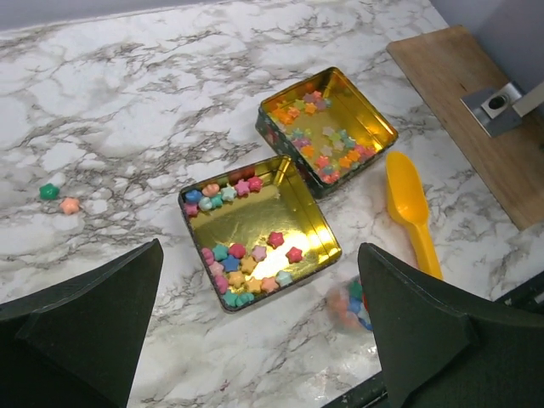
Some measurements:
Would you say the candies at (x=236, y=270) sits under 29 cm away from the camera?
No

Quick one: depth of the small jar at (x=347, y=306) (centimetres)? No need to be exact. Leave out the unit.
39

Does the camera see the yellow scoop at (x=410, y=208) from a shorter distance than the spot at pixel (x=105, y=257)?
No

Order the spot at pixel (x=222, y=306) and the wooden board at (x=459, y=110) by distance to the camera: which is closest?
spot at pixel (x=222, y=306)

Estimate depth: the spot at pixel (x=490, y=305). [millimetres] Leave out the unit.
79

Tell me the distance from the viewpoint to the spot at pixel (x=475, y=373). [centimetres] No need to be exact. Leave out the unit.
6

